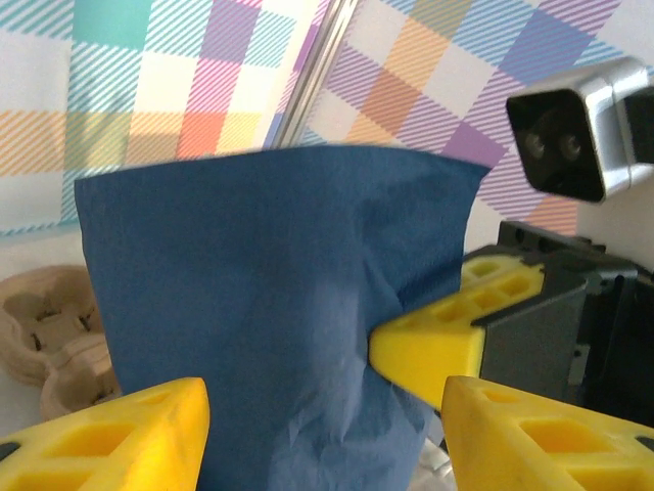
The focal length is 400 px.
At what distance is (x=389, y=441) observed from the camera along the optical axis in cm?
14.5

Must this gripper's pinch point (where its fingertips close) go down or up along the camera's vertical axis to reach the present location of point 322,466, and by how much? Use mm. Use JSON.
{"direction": "down", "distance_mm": 39}

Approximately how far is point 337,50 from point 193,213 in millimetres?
730

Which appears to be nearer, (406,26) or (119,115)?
(119,115)

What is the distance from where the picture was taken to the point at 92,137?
54.5cm

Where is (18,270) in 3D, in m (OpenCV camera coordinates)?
(-0.376, 0.030, 0.494)

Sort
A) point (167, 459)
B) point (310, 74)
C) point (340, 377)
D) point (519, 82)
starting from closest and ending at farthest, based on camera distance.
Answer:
point (167, 459) < point (340, 377) < point (519, 82) < point (310, 74)

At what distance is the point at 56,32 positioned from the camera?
0.43m

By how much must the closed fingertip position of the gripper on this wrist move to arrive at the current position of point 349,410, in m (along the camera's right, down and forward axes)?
(0.009, 0.019, 0.040)

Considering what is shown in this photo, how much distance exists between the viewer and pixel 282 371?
0.404ft

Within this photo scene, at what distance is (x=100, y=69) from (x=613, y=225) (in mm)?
558

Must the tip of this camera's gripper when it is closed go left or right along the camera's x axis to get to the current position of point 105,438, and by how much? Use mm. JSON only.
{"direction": "left", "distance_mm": 39}

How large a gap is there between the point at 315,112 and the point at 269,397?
764 millimetres

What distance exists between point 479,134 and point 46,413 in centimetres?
66.0

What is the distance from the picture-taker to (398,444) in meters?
0.15

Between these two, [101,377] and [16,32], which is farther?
[16,32]

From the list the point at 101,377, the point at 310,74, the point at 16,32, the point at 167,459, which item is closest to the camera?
the point at 167,459

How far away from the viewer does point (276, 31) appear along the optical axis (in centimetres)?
66.3

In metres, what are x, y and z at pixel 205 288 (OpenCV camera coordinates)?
(-0.035, 0.013, 0.122)

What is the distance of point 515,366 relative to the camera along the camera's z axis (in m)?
0.13

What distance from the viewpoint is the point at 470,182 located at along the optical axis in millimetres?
138

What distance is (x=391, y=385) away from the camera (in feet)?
0.48

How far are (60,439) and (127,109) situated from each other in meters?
0.59

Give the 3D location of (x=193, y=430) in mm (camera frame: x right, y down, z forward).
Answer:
(-27, 38, 84)

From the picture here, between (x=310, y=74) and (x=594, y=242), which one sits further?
(x=310, y=74)

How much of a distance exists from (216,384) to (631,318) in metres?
0.14

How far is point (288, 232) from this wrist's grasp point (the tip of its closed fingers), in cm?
4.5
